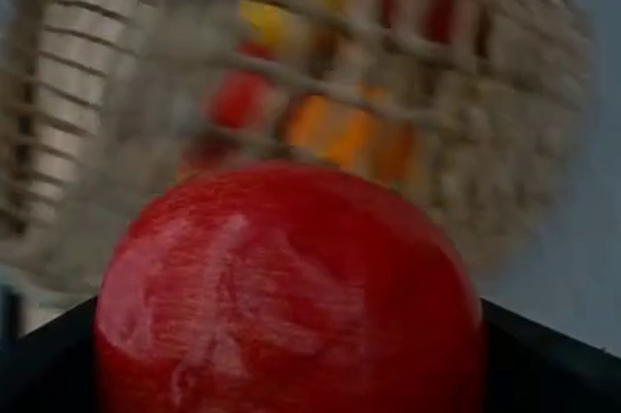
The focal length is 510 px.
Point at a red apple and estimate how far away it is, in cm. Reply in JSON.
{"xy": [290, 326], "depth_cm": 7.6}
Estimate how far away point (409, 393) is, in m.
0.077
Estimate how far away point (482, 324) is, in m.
0.085
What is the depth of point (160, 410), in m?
0.078
